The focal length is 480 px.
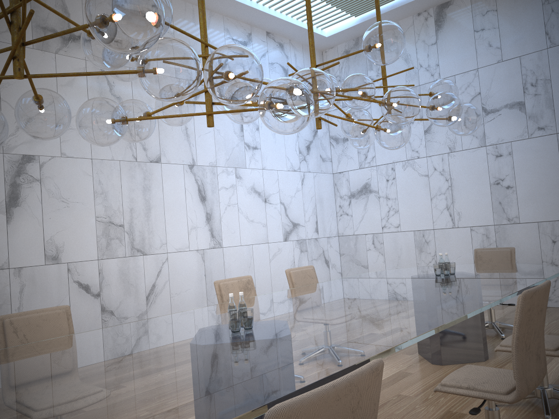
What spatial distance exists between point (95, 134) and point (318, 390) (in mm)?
2075

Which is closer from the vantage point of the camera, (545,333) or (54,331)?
(54,331)

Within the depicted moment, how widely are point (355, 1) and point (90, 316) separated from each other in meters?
6.26

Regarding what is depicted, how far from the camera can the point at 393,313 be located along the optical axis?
9.76 feet

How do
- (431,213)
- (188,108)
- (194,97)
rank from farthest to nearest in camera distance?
1. (431,213)
2. (194,97)
3. (188,108)

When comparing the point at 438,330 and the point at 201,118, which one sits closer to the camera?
the point at 438,330

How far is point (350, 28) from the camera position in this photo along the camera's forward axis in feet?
28.8

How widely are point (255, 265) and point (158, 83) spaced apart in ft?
19.6

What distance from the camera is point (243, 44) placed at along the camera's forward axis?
8143 millimetres

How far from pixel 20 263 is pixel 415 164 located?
6.24 meters

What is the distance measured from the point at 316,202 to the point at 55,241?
4.92 m

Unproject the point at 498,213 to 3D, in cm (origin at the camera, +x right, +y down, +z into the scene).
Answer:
(340, 6, 753)

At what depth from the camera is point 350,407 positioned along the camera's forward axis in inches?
50.4

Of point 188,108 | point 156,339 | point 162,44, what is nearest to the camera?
point 162,44

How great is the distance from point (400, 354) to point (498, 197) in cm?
363

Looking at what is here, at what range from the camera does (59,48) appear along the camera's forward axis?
19.1ft

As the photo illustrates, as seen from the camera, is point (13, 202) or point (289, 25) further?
point (289, 25)

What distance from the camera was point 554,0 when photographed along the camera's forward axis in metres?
6.95

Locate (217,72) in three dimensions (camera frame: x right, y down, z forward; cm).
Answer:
(-28, -61, 217)

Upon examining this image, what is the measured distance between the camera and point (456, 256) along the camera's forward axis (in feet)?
26.2

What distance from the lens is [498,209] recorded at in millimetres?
7523

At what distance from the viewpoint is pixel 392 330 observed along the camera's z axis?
250 cm

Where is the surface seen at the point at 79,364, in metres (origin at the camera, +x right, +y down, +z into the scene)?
(-0.96, 0.75, 2.33)
